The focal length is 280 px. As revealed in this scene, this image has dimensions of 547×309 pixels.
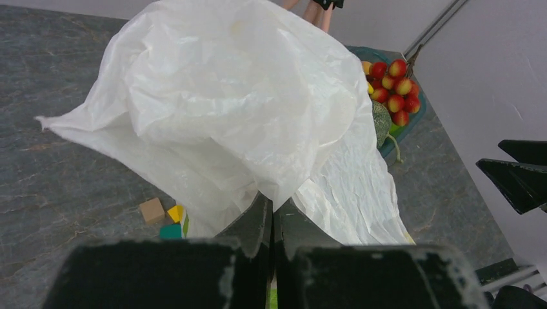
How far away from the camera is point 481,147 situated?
0.791 m

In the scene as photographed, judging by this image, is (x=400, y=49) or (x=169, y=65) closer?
(x=169, y=65)

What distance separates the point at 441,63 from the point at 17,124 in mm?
1076

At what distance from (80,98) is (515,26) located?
3.333 feet

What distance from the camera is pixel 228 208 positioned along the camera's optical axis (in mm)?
139

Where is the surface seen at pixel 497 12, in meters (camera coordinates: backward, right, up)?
(-0.742, 0.587, 0.385)

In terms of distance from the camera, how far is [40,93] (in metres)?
0.495

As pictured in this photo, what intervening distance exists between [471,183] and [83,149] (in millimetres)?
927

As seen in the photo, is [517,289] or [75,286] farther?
[517,289]

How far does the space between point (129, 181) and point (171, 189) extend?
0.398 m

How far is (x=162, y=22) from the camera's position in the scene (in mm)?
130

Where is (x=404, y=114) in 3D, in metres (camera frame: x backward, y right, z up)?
(-0.631, 0.287, 0.094)

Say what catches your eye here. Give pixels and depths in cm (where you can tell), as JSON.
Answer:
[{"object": "plastic bag", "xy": [244, 96], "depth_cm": 12.1}, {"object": "film", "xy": [276, 174]}]

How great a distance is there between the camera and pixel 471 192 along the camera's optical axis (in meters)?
0.757

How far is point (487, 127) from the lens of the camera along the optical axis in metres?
0.775

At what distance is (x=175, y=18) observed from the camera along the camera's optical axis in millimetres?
133

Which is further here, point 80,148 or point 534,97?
point 534,97

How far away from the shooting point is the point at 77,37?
57.2 cm
